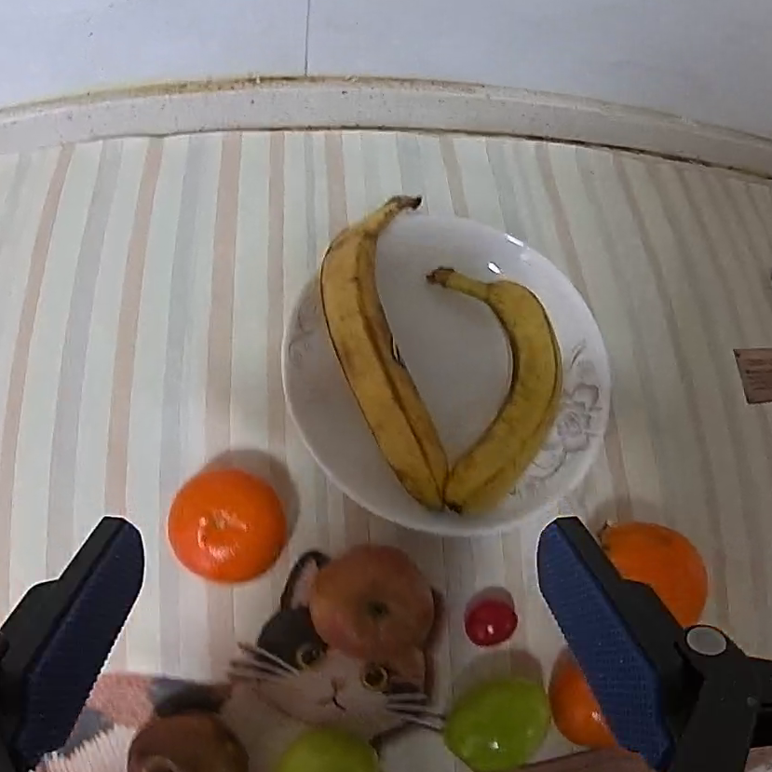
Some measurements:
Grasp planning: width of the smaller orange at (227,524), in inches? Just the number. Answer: 2.4
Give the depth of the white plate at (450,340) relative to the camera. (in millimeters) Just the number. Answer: 373
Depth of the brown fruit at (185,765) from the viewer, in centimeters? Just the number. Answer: 22.2
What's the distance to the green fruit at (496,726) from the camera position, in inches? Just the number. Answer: 9.8
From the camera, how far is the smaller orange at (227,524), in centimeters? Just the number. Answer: 27.7
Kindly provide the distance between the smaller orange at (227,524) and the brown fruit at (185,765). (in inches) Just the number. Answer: 5.1
